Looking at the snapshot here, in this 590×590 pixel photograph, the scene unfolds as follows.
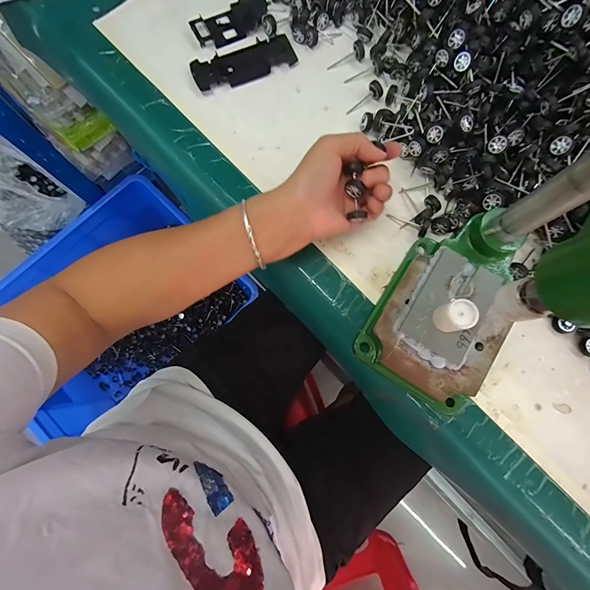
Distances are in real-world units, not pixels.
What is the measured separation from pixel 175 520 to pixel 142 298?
6.81 inches

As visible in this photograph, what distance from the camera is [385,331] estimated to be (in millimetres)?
303

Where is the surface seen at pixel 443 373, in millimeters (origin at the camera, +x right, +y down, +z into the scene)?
(136, 72, 296)

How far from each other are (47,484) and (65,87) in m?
0.73

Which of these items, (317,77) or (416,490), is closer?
(317,77)

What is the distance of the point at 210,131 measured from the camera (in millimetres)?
376

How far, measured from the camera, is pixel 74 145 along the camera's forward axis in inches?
29.08

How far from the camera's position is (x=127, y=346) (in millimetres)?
1058

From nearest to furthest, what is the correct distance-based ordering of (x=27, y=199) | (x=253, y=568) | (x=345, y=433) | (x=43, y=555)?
1. (x=43, y=555)
2. (x=253, y=568)
3. (x=345, y=433)
4. (x=27, y=199)

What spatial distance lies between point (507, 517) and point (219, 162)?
22.20 inches

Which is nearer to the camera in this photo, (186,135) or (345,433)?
(186,135)

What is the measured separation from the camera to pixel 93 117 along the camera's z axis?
0.71 meters

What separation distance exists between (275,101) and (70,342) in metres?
0.34

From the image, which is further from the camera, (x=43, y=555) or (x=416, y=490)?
(x=416, y=490)

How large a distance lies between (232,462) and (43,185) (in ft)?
3.42

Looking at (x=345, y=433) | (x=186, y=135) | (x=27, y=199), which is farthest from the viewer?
(x=27, y=199)

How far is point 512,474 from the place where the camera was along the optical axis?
30.6 cm

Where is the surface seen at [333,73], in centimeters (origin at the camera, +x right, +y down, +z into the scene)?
(4.7, -27.0, 39.3)

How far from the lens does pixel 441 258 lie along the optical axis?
30.8 centimetres

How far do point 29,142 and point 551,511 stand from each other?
0.98 m

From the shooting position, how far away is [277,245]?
290mm

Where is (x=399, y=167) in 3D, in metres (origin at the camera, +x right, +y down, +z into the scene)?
(0.120, -0.147, 0.371)

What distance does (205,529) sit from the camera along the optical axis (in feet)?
0.78
